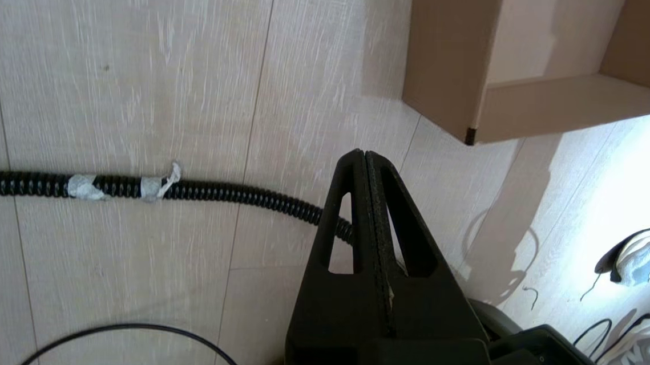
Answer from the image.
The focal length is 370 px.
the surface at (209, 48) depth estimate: 32 cm
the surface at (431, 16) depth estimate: 33 cm
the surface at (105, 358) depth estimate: 45 cm
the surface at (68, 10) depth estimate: 27 cm
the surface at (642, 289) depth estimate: 100 cm
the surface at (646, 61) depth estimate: 43 cm
